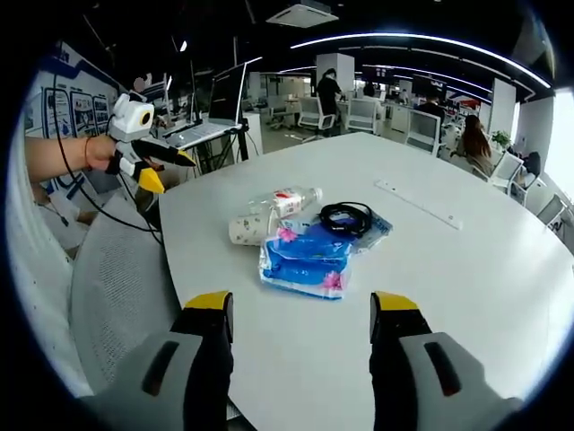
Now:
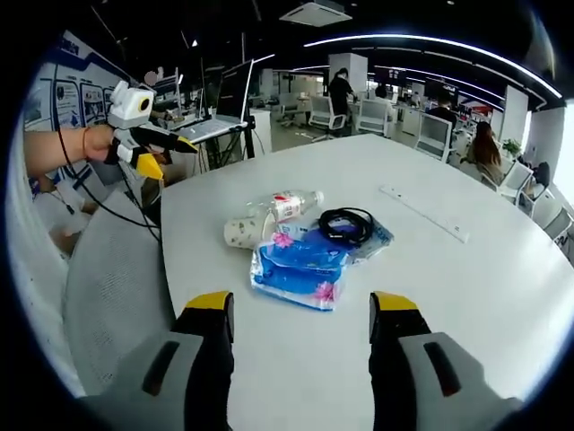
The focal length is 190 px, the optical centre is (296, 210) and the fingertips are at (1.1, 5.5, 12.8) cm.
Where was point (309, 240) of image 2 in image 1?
[312, 233]
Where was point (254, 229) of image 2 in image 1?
[259, 225]
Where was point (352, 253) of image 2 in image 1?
[354, 244]
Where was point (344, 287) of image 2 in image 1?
[350, 275]
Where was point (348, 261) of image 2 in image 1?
[352, 251]
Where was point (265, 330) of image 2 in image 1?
[276, 323]
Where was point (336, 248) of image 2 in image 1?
[339, 239]
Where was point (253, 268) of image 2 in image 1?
[261, 262]
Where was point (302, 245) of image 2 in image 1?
[306, 238]
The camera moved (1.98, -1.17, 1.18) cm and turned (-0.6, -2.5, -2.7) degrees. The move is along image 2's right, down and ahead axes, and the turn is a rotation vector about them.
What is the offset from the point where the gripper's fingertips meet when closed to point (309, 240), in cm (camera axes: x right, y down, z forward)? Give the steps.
In image 1: (312, 233)
Lens distortion: small
Corrected for the turn = (312, 233) rotated by (0.6, 2.5, 2.7) degrees = (319, 232)
Parallax in x = 319 - 309 = 10 px
Pixels from centre = 319 - 296 = 23 px
Depth = (focal length × move right - pixels from centre × move ahead) / parallax = (190 × 1.98 - 23 × 1.18) / 10 = (376.2 - 27.14) / 10 = 349.06 / 10 = 34.9 cm
Right of the camera = (x - centre x) × depth / focal length = (309 - 296) × 34.9 / 190 = 2.4 cm
Down from the camera = (y - centre y) × depth / focal length = (240 - 210) × 34.9 / 190 = 5.5 cm
From the fingertips = (right, down, depth) - fingertips = (2.4, 5.5, 34.9) - (1.1, 5.5, 12.8) = (1.3, 0.0, 22.1) cm
Would the fingertips close on that exact spot? no
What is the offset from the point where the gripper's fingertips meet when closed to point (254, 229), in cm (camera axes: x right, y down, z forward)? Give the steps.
In image 1: (259, 225)
Lens distortion: small
Corrected for the turn = (259, 225) rotated by (0.6, 2.5, 2.7) degrees = (267, 221)
Parallax in x = 267 - 254 = 13 px
Pixels from centre = 267 - 296 = -29 px
Depth = (focal length × move right - pixels from centre × move ahead) / parallax = (190 × 1.98 - (-29) × 1.18) / 13 = (376.2 - (-34.22)) / 13 = 410.42 / 13 = 31.6 cm
Right of the camera ≈ -7.2 cm
Down from the camera ≈ 3.3 cm
From the fingertips = (right, down, depth) - fingertips = (-7.2, 3.3, 31.6) - (1.1, 5.5, 12.8) = (-8.3, -2.2, 18.8) cm
Would the fingertips close on that exact spot? no
